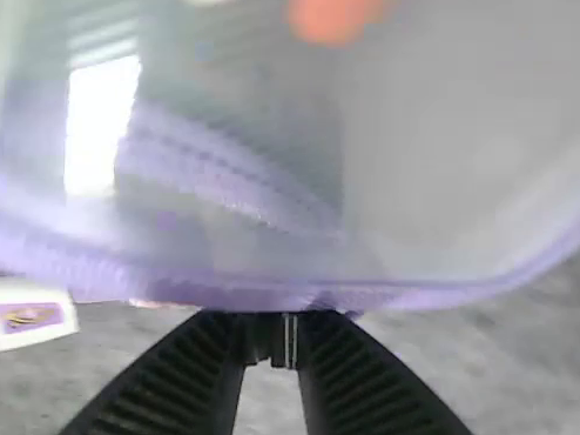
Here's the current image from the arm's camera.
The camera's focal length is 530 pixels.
How far does the camera sit from the surface at [267, 389], in millimetres? Answer in JSON.

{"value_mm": 189}

Is a tag visible? Answer in JSON.

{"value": true}

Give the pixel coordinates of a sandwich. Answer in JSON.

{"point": null}

Depth of the pouch at [402, 141] from the viewer, in millimetres? Answer in JSON.

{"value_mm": 112}

Work out how far the surface at [38, 55] is from the camera's viewpoint. Answer in millimetres. Answer in JSON.

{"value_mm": 99}

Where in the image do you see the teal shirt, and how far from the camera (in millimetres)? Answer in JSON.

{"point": null, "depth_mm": null}

